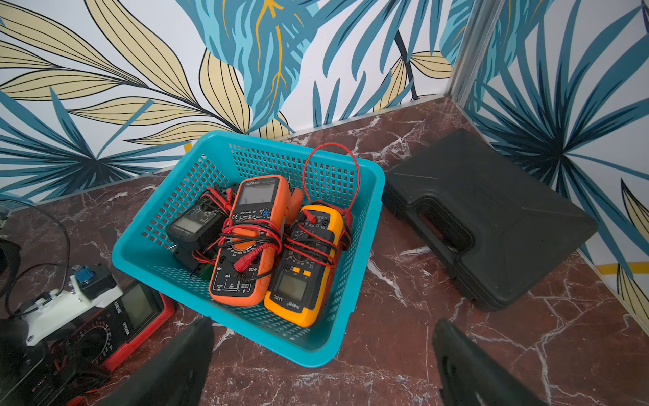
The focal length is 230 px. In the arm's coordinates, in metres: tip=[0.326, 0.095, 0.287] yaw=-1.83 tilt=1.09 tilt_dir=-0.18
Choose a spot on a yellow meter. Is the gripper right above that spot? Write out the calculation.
Yellow meter: pixel (305, 277)
Spot straight below the gripper: (348, 363)
Gap right in the picture: about -0.044 m
Gap up in the picture: about 0.078 m
Picture right, in the arm's axes = (cos(yaw), sin(yaw)) = (cos(-1.83), sin(-1.83)) = (-0.256, -0.967)
Picture up, in the arm's axes = (-sin(yaw), cos(yaw)) = (0.967, -0.256)
Move = gap right * picture right + gap up * picture up = -0.044 * (-0.256, -0.967) + 0.078 * (0.967, -0.256) = (0.087, 0.023) m
New position = tip + move = (0.326, 0.095) + (0.087, 0.023) = (0.413, 0.118) m
Distance to move = sqrt(0.087^2 + 0.023^2) = 0.090 m
Lined up (within 0.02 m)? 0.090 >= 0.02, so no
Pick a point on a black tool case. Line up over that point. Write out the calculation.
Black tool case: pixel (491, 217)
Spot straight below the gripper: (348, 363)
Gap right in the picture: about 0.216 m
Gap up in the picture: about 0.160 m
Picture right, in the arm's axes = (cos(yaw), sin(yaw)) = (cos(-1.83), sin(-1.83)) = (-0.256, -0.967)
Picture up, in the arm's axes = (-sin(yaw), cos(yaw)) = (0.967, -0.256)
Move = gap right * picture right + gap up * picture up = 0.216 * (-0.256, -0.967) + 0.160 * (0.967, -0.256) = (0.099, -0.250) m
New position = tip + move = (0.326, 0.095) + (0.099, -0.250) = (0.425, -0.155) m
Distance to move = sqrt(0.099^2 + (-0.250)^2) = 0.269 m
Lined up before moving (within 0.02 m)? 0.269 >= 0.02, so no
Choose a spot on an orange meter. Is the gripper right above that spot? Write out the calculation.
Orange meter: pixel (253, 239)
Spot straight below the gripper: (348, 363)
Gap right in the picture: about -0.109 m
Gap up in the picture: about 0.119 m
Picture right, in the arm's axes = (cos(yaw), sin(yaw)) = (cos(-1.83), sin(-1.83)) = (-0.256, -0.967)
Picture up, in the arm's axes = (-sin(yaw), cos(yaw)) = (0.967, -0.256)
Move = gap right * picture right + gap up * picture up = -0.109 * (-0.256, -0.967) + 0.119 * (0.967, -0.256) = (0.143, 0.075) m
New position = tip + move = (0.326, 0.095) + (0.143, 0.075) = (0.469, 0.170) m
Distance to move = sqrt(0.143^2 + 0.075^2) = 0.161 m
Lined up (within 0.02 m)? 0.161 >= 0.02, so no
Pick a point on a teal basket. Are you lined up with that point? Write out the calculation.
Teal basket: pixel (372, 189)
Spot straight below the gripper: (348, 363)
Gap right in the picture: about 0.053 m
Gap up in the picture: about 0.199 m
Picture right, in the arm's axes = (cos(yaw), sin(yaw)) = (cos(-1.83), sin(-1.83)) = (-0.256, -0.967)
Picture up, in the arm's axes = (-sin(yaw), cos(yaw)) = (0.967, -0.256)
Move = gap right * picture right + gap up * picture up = 0.053 * (-0.256, -0.967) + 0.199 * (0.967, -0.256) = (0.179, -0.102) m
New position = tip + move = (0.326, 0.095) + (0.179, -0.102) = (0.505, -0.007) m
Distance to move = sqrt(0.179^2 + (-0.102)^2) = 0.206 m
Lined up (within 0.02 m)? 0.206 >= 0.02, so no
